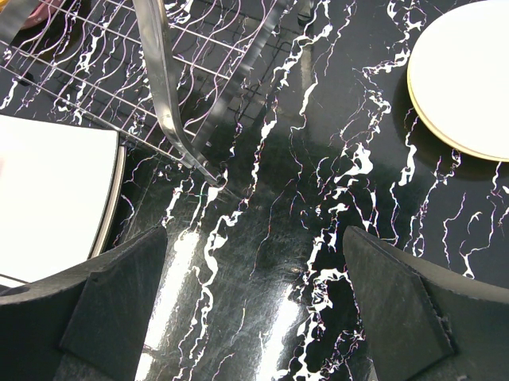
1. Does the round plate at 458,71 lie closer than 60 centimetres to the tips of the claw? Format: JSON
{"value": true}
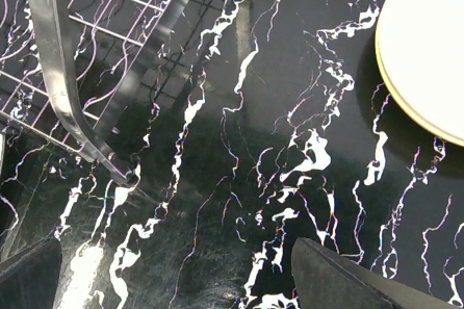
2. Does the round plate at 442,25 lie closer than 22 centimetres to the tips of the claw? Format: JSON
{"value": false}
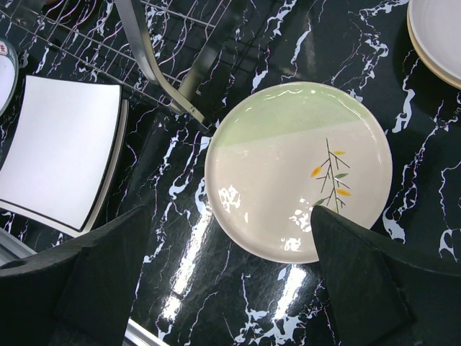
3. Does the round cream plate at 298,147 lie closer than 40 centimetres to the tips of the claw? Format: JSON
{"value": true}
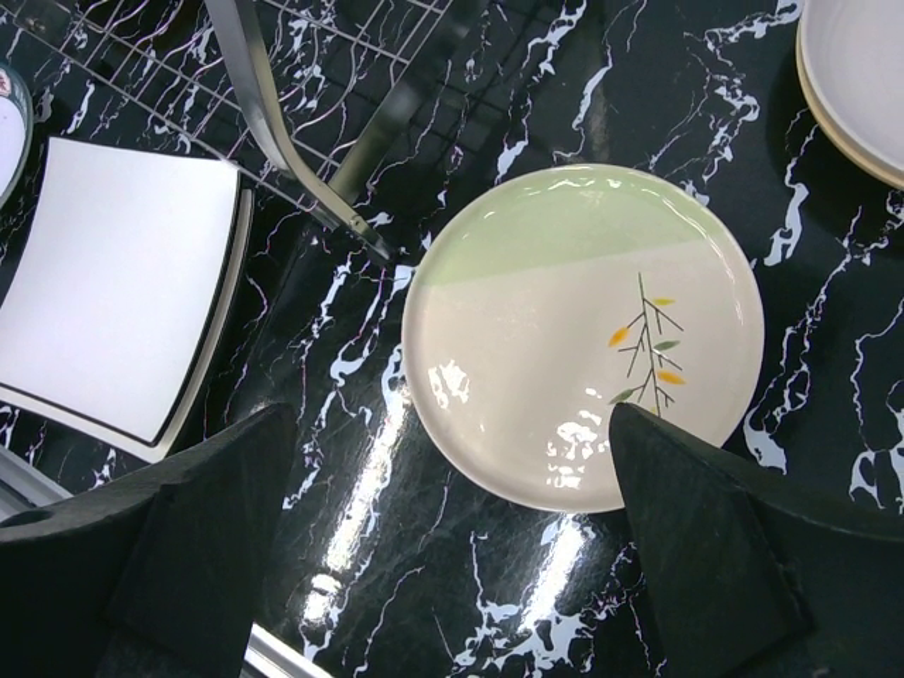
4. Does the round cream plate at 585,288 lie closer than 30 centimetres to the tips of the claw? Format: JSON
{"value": true}
